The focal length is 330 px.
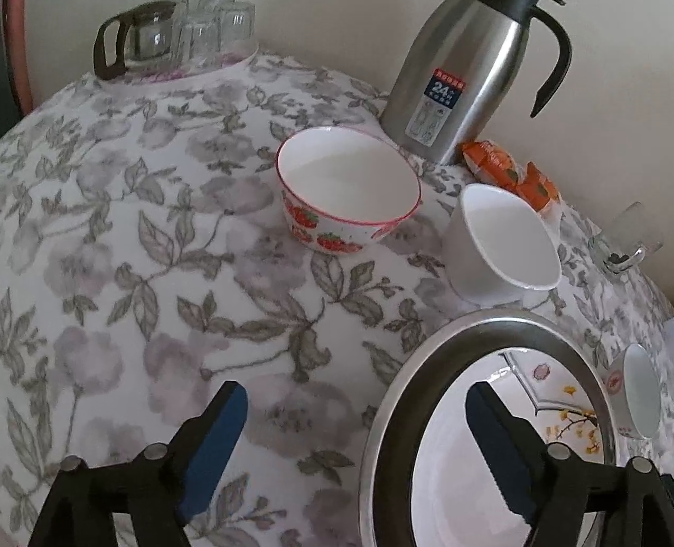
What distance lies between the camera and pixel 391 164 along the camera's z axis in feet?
0.880

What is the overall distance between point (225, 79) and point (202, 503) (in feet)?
1.579

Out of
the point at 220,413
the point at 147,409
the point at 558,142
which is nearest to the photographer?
the point at 220,413

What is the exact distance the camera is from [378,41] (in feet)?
1.380

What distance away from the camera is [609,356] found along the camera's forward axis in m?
0.293

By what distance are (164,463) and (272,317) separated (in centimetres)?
16.4

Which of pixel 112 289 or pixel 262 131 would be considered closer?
pixel 112 289

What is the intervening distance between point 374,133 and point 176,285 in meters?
0.293

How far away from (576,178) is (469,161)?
0.881ft

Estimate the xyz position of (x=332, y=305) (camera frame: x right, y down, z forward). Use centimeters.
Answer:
(-0.3, 2.4, 24.2)

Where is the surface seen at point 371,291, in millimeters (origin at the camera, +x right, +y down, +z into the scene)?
(27, 14, 255)

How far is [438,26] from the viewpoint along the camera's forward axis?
26.2 centimetres

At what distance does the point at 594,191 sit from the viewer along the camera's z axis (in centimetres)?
43.9

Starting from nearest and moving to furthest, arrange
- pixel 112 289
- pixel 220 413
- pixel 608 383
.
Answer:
1. pixel 220 413
2. pixel 112 289
3. pixel 608 383

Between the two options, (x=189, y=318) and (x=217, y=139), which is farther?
(x=217, y=139)

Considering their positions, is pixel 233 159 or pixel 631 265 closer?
pixel 233 159

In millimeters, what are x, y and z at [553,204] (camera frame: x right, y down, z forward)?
(280, -96, 350)

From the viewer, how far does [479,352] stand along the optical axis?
181 millimetres

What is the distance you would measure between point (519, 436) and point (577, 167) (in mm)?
561

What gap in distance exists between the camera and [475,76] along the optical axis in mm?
278

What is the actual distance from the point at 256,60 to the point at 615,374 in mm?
646

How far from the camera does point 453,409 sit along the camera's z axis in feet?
0.543

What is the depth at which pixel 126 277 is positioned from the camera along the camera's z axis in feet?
0.693
